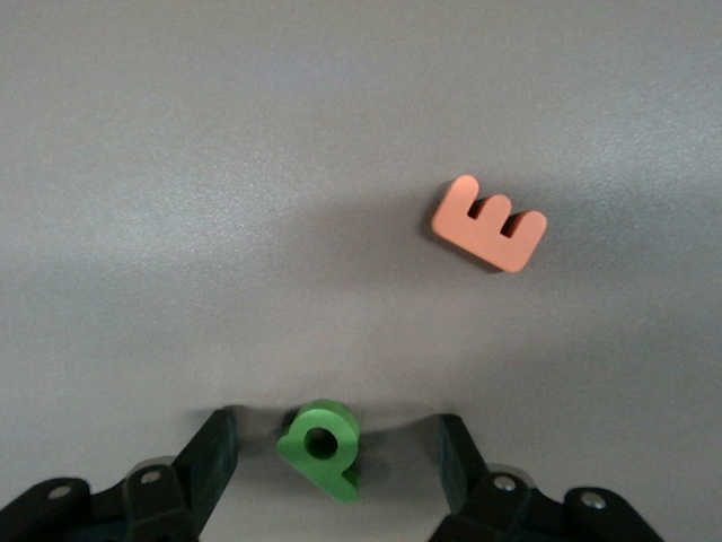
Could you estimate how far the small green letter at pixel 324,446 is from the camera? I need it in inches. About 5.9 inches
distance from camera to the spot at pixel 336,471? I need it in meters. About 0.144 meters
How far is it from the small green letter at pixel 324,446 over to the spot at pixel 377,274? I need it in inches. About 2.4 inches
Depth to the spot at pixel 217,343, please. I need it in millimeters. About 149 millimeters
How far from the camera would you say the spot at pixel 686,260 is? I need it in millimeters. About 140 millimeters
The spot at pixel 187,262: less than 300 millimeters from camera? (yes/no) Yes
